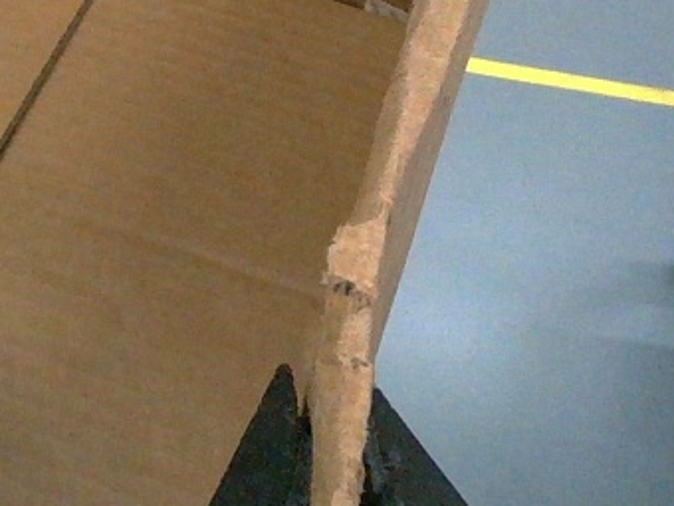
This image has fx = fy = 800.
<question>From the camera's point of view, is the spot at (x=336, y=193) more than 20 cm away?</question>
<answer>yep</answer>
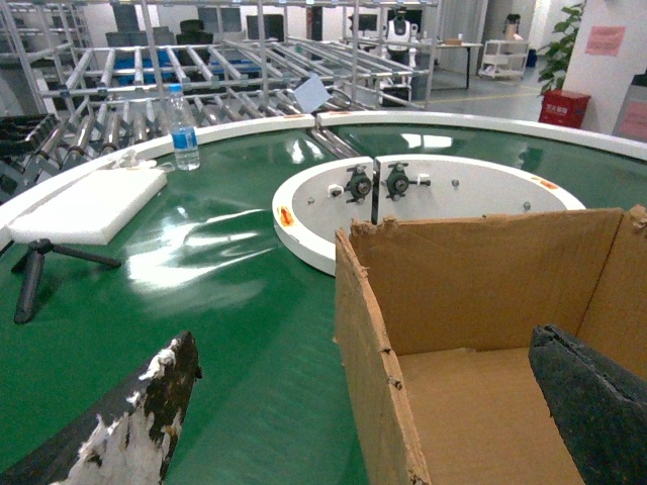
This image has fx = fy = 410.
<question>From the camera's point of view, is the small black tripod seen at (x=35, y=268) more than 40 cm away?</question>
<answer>yep</answer>
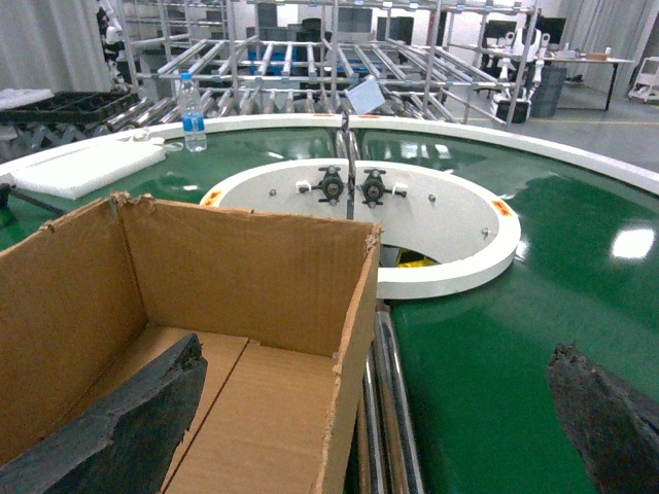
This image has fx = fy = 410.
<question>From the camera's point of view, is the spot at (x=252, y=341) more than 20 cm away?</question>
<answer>yep</answer>
